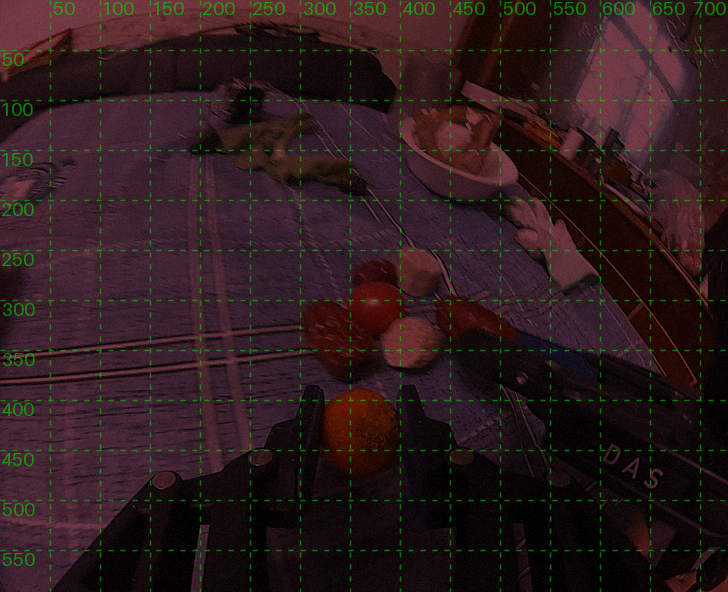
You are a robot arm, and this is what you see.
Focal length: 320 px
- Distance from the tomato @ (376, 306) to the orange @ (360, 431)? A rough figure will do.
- 0.08 meters
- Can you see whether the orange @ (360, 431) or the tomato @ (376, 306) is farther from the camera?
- the tomato
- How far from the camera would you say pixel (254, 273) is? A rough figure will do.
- 0.18 meters
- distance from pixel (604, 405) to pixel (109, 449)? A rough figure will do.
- 0.18 meters
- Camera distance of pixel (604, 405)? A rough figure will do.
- 0.07 meters
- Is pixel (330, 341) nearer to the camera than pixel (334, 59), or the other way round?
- pixel (330, 341)
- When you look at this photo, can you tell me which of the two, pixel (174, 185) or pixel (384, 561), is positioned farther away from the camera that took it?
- pixel (174, 185)
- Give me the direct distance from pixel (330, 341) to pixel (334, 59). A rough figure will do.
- 1.28 meters
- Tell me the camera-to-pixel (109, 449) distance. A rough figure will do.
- 0.09 meters
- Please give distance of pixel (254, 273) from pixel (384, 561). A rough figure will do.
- 0.16 meters
